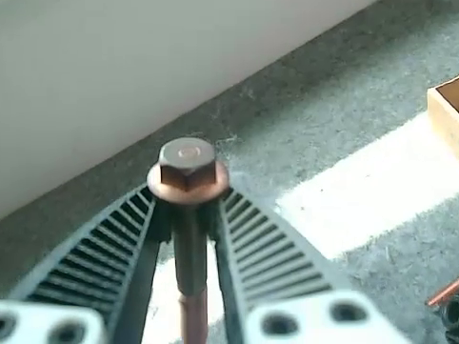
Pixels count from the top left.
What's the bolt near (187, 158)'s width? Use mm. No need to be exact. Digits only.
16

Tell me the distance from the viewpoint to the bolt near (187, 158). Use mm. No need to be exact. Digits only.
118

